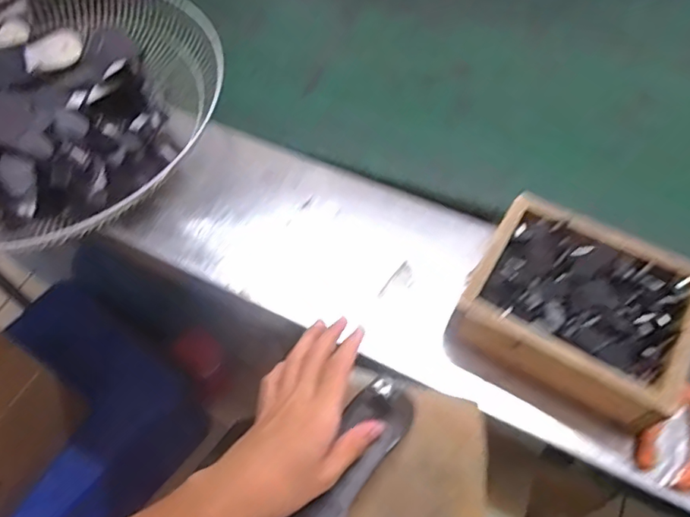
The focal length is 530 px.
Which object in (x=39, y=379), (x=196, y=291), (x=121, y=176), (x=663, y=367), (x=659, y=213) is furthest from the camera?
(x=196, y=291)

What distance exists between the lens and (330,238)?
0.58m

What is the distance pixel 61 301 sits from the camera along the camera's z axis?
3.567 feet

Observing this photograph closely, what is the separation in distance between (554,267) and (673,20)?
0.50m

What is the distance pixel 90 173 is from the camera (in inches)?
21.47

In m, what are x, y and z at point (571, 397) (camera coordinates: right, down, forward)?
(0.197, 0.122, 0.487)

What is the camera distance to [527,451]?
1.889 feet

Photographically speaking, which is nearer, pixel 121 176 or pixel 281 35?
pixel 121 176

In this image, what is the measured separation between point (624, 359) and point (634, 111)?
0.39 metres

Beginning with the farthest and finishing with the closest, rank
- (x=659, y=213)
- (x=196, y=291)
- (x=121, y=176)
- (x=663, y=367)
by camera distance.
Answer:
(x=196, y=291) → (x=659, y=213) → (x=121, y=176) → (x=663, y=367)

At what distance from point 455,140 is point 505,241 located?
0.24 m

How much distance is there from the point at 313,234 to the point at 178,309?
642 mm

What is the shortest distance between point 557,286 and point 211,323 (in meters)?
0.80

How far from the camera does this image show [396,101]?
28.56 inches

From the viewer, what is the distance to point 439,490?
424mm

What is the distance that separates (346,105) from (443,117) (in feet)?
0.42

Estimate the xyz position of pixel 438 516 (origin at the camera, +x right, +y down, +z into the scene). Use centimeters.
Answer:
(7.1, 20.0, 41.6)

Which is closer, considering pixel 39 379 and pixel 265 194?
pixel 265 194

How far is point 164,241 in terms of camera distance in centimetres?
57.1

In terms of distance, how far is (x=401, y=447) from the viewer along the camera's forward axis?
43.3cm

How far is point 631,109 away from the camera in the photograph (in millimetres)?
712

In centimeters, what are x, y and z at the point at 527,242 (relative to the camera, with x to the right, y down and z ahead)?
(16.9, -1.5, 51.9)

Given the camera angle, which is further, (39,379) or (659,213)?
(39,379)
